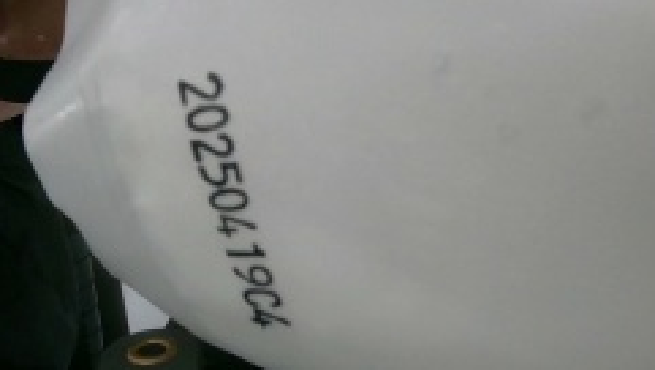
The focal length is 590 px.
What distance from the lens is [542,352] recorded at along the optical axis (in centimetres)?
5.5

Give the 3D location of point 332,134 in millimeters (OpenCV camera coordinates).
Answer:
(1, -5, 56)

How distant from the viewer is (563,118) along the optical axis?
0.049 m

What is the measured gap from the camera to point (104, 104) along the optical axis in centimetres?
6.2

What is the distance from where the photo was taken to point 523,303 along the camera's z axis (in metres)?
0.055

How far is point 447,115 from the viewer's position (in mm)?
52

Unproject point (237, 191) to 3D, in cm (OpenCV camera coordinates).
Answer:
(-0.9, 0.1, 6.1)

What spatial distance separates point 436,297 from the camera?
0.191 ft

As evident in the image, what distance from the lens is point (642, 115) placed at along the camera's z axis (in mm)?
47

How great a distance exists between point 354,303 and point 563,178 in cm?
2.4

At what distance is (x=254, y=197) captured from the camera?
61mm

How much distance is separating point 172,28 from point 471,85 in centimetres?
3.0

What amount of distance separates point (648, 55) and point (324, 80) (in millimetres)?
27

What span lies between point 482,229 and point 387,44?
0.061 feet

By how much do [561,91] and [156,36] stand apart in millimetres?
38

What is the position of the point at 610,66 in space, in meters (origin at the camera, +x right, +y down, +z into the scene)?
(0.022, -0.009, 0.047)

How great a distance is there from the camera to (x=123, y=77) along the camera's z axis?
0.061m
